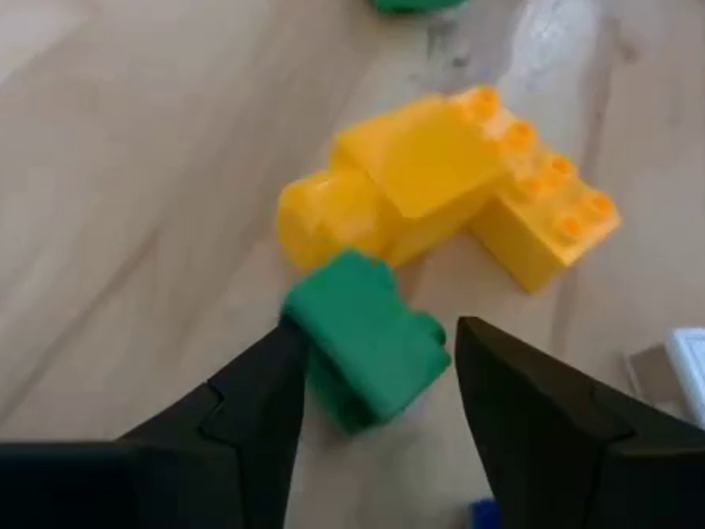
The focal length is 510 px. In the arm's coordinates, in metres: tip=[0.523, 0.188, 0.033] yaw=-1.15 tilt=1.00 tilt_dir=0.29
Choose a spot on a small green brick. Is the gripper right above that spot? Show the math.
Small green brick: at (365, 342)
Where the gripper would land: (380, 335)
Gap right in the picture ≈ -0.006 m
Gap up in the picture ≈ -0.007 m
Picture right, in the arm's axes = (cos(yaw), sin(yaw)) = (cos(-1.15), sin(-1.15)) = (0.408, -0.913)
Picture up, in the arm's axes = (-sin(yaw), cos(yaw)) = (0.913, 0.408)
Move = gap right × picture right + gap up × picture up = -0.006 × (0.408, -0.913) + (-0.007) × (0.913, 0.408) = (-0.009, 0.003) m
Target = tip + move = (0.523, 0.188) + (-0.009, 0.003) = (0.514, 0.191) m
Distance to move = √((-0.009)² + 0.003²) = 0.009 m
Lined up (within 0.02 m)? 0.009 < 0.02, so yes
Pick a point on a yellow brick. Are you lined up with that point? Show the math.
Yellow brick: at (443, 186)
Where the gripper would land: (380, 335)
Gap right in the picture ≈ 0.016 m
Gap up in the picture ≈ 0.039 m
Picture right, in the arm's axes = (cos(yaw), sin(yaw)) = (cos(-1.15), sin(-1.15)) = (0.408, -0.913)
Picture up, in the arm's axes = (-sin(yaw), cos(yaw)) = (0.913, 0.408)
Move = gap right × picture right + gap up × picture up = 0.016 × (0.408, -0.913) + 0.039 × (0.913, 0.408) = (0.042, 0.001) m
Target = tip + move = (0.523, 0.188) + (0.042, 0.001) = (0.565, 0.189) m
Distance to move = √(0.042² + 0.001²) = 0.042 m
Lined up (within 0.02 m)? 0.042 ≥ 0.02, so no
